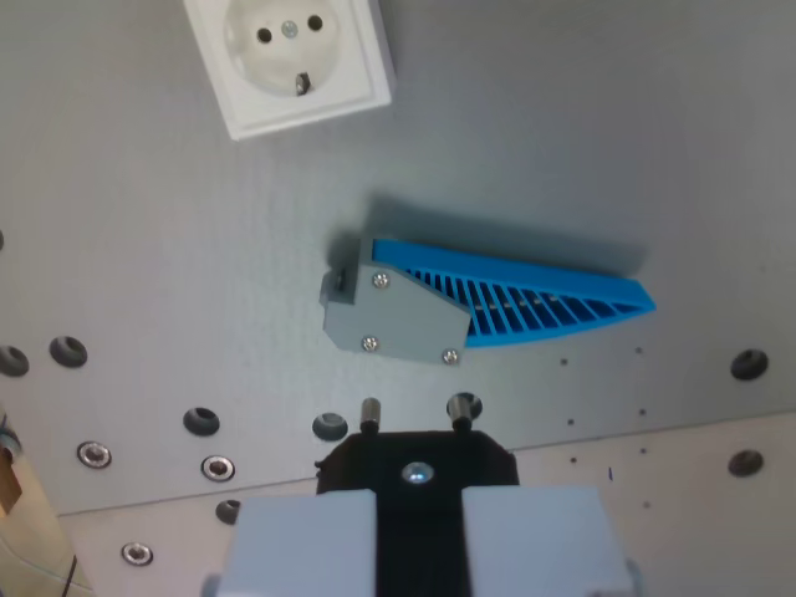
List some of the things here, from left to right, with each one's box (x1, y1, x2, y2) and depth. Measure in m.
- white power socket: [184, 0, 394, 139], 0.280 m
- blue gray fin gripper finger: [325, 239, 655, 364], 0.316 m

